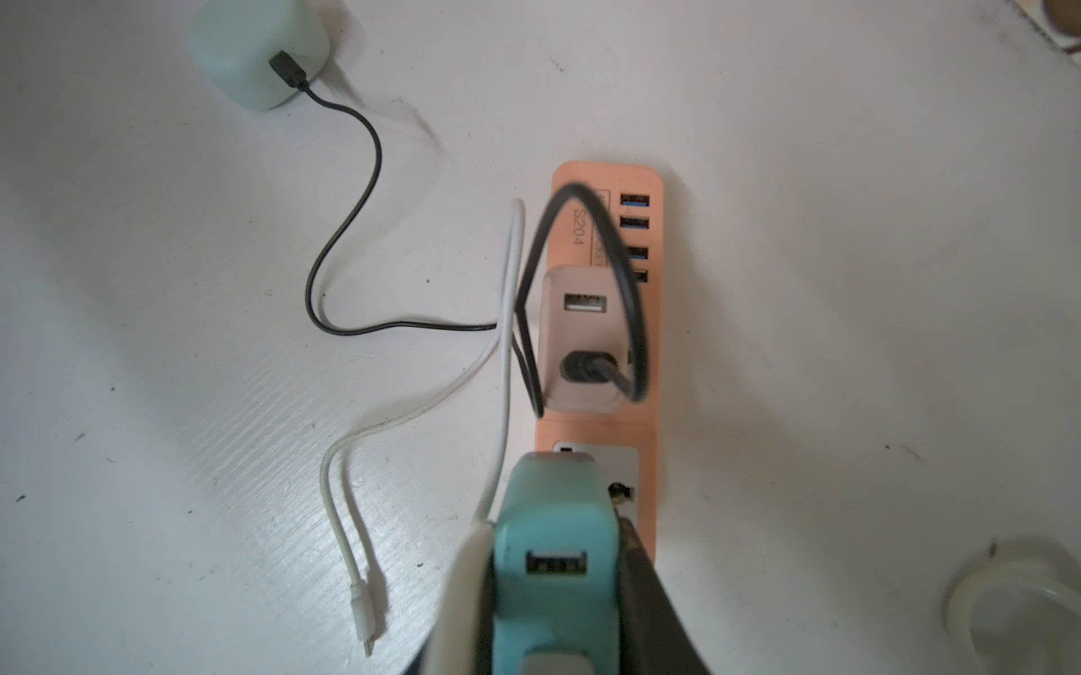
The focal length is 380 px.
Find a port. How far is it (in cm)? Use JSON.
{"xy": [542, 563], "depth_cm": 8.1}
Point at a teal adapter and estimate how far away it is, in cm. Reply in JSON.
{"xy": [557, 528], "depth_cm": 8.0}
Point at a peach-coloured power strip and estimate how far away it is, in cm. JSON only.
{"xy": [628, 427], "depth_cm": 15.1}
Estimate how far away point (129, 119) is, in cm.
19.5
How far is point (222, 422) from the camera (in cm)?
17.6
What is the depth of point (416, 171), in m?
0.20
